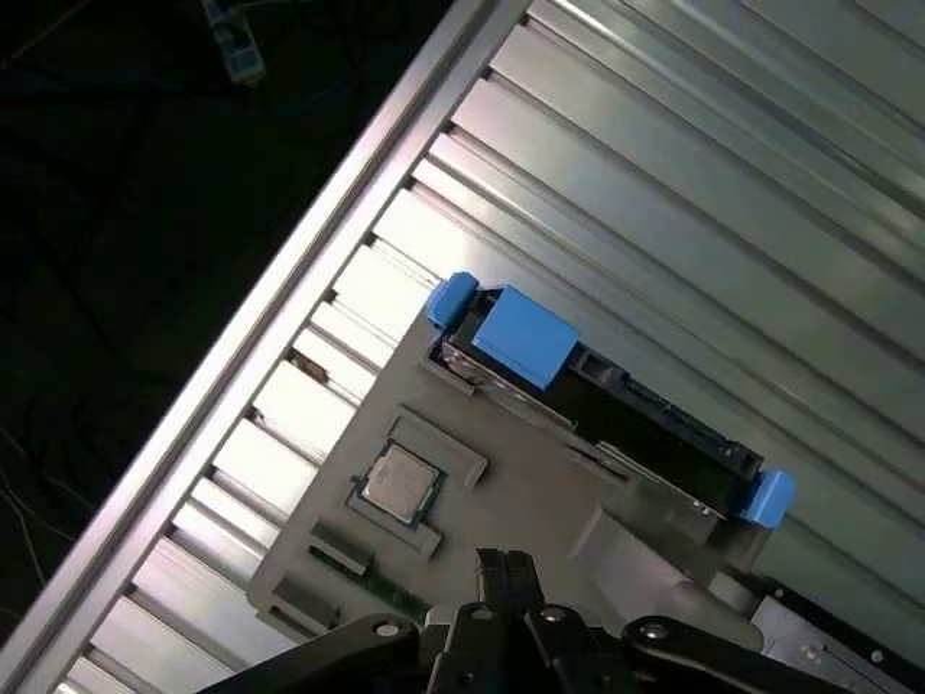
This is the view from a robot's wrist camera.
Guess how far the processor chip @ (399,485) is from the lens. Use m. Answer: 0.306
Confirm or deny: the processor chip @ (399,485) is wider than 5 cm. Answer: No.
